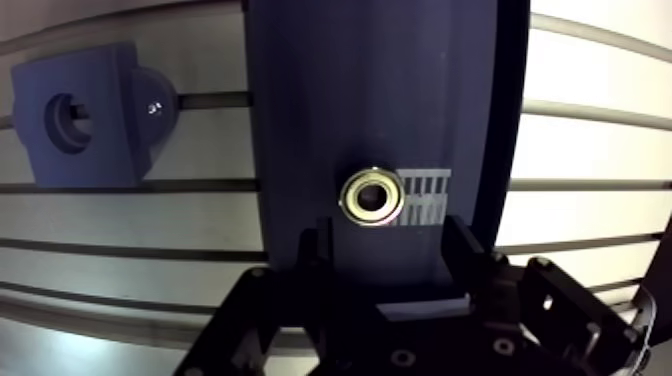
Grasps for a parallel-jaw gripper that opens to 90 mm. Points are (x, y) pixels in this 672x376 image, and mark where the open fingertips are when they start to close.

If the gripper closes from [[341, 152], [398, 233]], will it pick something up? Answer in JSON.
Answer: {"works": true}

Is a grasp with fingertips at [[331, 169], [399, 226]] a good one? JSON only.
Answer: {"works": true}

